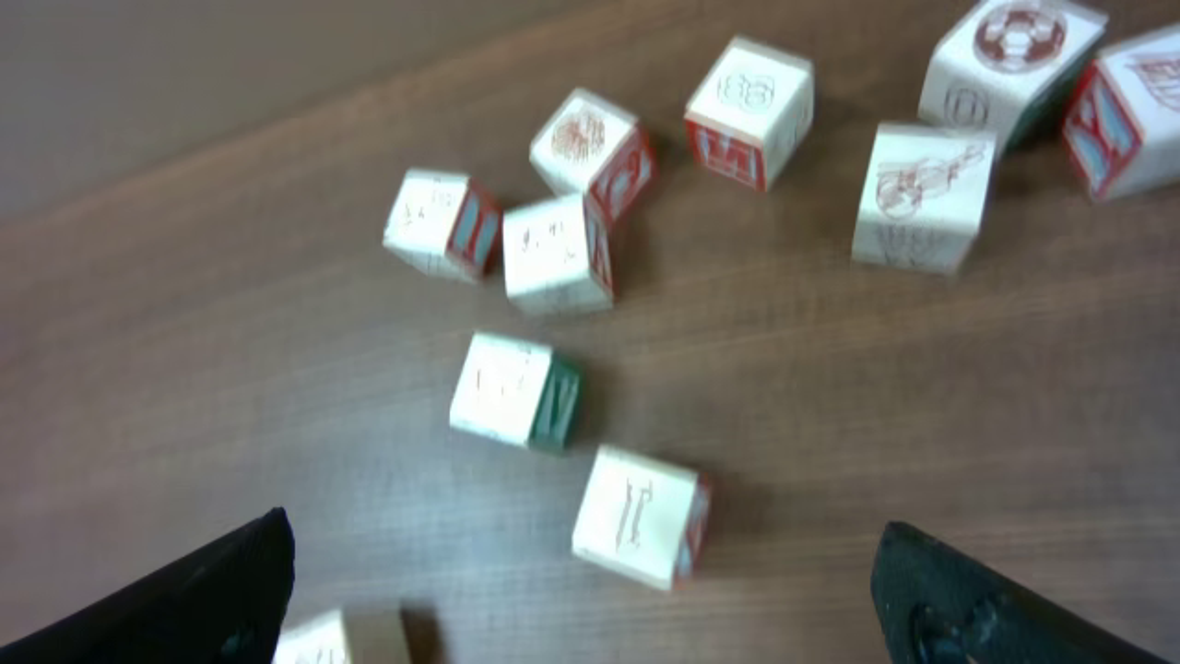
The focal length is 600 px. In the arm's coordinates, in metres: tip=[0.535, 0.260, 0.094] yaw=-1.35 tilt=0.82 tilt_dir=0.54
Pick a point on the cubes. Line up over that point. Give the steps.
Cubes: pixel (637, 517)
Spot straight below the gripper: (673, 545)
Offset right in the image ≈ -0.010 m
Offset up in the image ≈ 0.007 m
Image right, in the arm's axes = (cos(yaw), sin(yaw)) = (cos(-1.35), sin(-1.35)) = (0.219, -0.976)
Image up, in the arm's axes = (-sin(yaw), cos(yaw)) = (0.976, 0.219)
Move = offset right × image right + offset up × image up = -0.010 × (0.219, -0.976) + 0.007 × (0.976, 0.219) = (0.005, 0.011) m
New position = tip + move = (0.535, 0.260) + (0.005, 0.011) = (0.540, 0.271) m
Length of the move = √(0.005² + 0.011²) = 0.012 m
Already lined up (within 0.02 m)? 0.012 < 0.02, so yes
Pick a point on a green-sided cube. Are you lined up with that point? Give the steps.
Green-sided cube: pixel (513, 391)
Spot straight below the gripper: (673, 545)
Offset right in the image ≈ -0.049 m
Offset up in the image ≈ 0.046 m
Image right, in the arm's axes = (cos(yaw), sin(yaw)) = (cos(-1.35), sin(-1.35)) = (0.219, -0.976)
Image up, in the arm's axes = (-sin(yaw), cos(yaw)) = (0.976, 0.219)
Move = offset right × image right + offset up × image up = -0.049 × (0.219, -0.976) + 0.046 × (0.976, 0.219) = (0.034, 0.058) m
New position = tip + move = (0.535, 0.260) + (0.034, 0.058) = (0.569, 0.318) m
Length of the move = √(0.034² + 0.058²) = 0.067 m
Lined up (within 0.02 m)? 0.067 ≥ 0.02, so no
